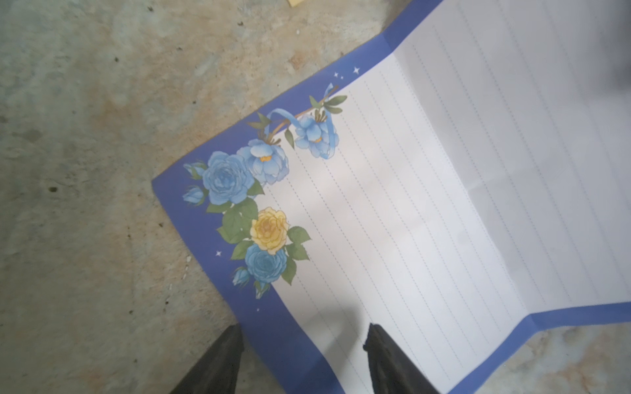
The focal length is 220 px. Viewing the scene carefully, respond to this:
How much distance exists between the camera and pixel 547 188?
0.112 meters

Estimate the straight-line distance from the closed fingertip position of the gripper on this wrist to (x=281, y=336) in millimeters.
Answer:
12

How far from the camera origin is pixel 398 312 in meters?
0.108

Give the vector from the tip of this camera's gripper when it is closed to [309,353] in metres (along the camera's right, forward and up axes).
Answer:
(0.003, 0.008, -0.012)

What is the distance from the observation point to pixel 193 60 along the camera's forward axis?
9.5 cm

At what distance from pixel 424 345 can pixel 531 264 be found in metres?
0.072

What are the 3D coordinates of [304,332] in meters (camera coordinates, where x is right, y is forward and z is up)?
(0.000, 0.102, -0.053)

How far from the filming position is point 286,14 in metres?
0.101

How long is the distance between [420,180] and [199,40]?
4.63 inches

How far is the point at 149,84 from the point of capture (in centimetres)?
9.3

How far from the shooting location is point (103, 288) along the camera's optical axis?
90 millimetres

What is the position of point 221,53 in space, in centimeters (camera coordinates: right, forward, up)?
(-3.7, 9.7, 6.4)

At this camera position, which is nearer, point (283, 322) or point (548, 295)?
point (283, 322)

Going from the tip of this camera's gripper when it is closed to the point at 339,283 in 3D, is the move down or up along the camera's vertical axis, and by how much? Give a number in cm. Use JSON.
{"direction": "up", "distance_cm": 1.8}

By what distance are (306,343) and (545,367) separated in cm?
13.8

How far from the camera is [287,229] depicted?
0.330 feet

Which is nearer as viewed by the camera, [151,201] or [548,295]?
[151,201]

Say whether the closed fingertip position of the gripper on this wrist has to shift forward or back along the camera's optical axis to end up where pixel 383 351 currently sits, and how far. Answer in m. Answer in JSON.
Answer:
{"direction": "back", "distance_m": 0.017}

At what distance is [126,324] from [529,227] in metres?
0.198

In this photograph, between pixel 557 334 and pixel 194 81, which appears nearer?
pixel 194 81

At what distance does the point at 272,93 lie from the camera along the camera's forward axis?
3.94 inches

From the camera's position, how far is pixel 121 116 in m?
0.091

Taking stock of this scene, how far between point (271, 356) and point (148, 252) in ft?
0.225

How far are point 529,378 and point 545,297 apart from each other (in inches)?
1.68

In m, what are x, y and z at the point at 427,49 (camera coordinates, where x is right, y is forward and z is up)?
(0.061, 0.108, 0.074)
